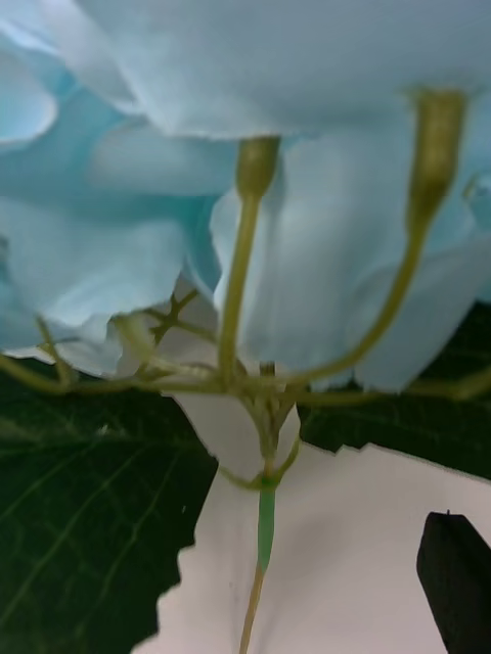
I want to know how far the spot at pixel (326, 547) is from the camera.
Looks like 0.144m.

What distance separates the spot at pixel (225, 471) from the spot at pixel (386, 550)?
approx 0.068m

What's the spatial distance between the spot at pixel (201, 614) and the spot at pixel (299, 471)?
I get 0.074m.

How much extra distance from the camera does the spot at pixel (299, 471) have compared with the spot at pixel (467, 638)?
0.059m farther.

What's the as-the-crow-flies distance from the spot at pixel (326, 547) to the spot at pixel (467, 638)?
roughly 0.070m

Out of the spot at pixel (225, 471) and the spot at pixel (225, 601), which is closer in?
The spot at pixel (225, 471) is closer to the camera.

